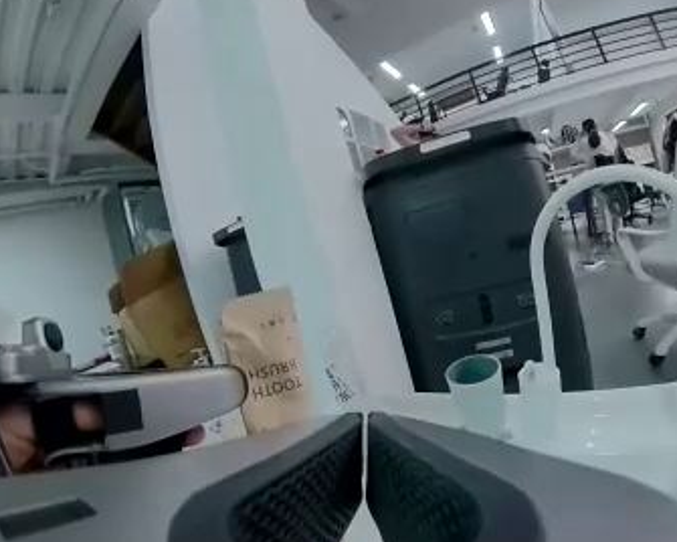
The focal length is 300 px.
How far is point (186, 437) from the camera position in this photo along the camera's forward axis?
0.504 feet

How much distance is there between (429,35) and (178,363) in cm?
615.2

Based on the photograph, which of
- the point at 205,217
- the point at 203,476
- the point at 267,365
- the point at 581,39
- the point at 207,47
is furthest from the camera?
the point at 581,39

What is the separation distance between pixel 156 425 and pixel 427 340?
0.793 m

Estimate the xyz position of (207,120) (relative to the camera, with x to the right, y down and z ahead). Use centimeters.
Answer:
(-67.5, -75.5, 141.6)

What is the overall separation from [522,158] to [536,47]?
572.7cm

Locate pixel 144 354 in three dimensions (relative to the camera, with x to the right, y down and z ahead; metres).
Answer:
(-1.048, 0.446, 1.499)

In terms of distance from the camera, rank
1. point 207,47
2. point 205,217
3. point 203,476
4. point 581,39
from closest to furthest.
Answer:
1. point 203,476
2. point 207,47
3. point 205,217
4. point 581,39

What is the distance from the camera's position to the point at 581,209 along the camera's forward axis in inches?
138.48

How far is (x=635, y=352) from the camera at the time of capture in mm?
994

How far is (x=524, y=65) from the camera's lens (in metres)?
4.412

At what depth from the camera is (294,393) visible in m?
0.181

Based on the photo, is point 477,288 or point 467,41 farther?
point 467,41

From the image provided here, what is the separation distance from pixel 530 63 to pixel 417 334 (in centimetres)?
626.0

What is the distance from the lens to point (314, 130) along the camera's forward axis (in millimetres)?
679

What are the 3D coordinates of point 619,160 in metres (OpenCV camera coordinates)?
(3.516, -1.413, 2.822)

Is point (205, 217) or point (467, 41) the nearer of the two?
point (205, 217)

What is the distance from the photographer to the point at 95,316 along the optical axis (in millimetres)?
2450

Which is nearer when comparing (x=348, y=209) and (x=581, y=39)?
(x=348, y=209)

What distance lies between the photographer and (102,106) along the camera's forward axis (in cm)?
188.5

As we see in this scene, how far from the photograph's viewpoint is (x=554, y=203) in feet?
0.859

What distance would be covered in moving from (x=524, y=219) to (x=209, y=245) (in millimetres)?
1304

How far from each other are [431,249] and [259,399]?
692 millimetres
